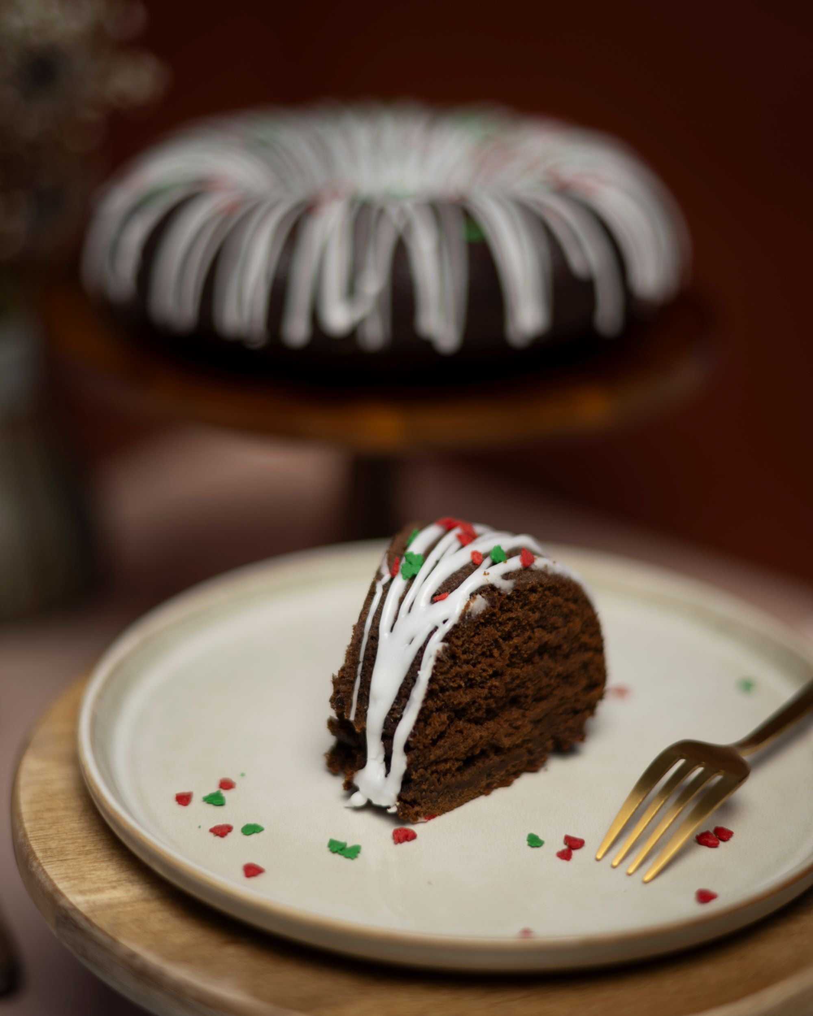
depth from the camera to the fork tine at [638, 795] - 52 centimetres
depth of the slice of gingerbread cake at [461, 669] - 52 centimetres
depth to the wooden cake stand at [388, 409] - 67 centimetres
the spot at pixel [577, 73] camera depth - 93 centimetres
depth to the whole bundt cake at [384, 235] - 70 centimetres
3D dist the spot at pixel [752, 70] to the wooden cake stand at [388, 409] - 30 centimetres
